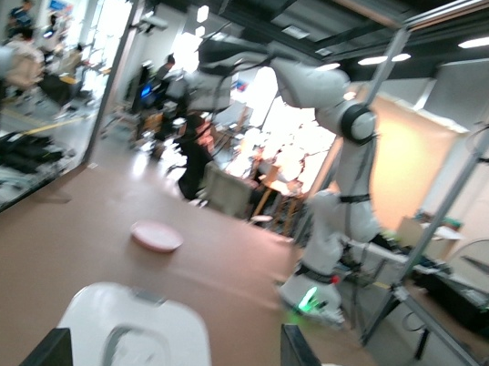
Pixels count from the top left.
Query: Determine the left-right offset of the white lidded box at pixel (138, 350) from the fingertips.
Result: Roughly 8.1cm to the left for the white lidded box at pixel (138, 350).
Query: Tell me the along-axis distance from the gripper's tips to the white lidded box at pixel (138, 350).
Result: 34.0cm forward.
Query: in gripper frame, up/down to the white lidded box at pixel (138, 350)?
Result: Moving 19.3cm down aligns it.
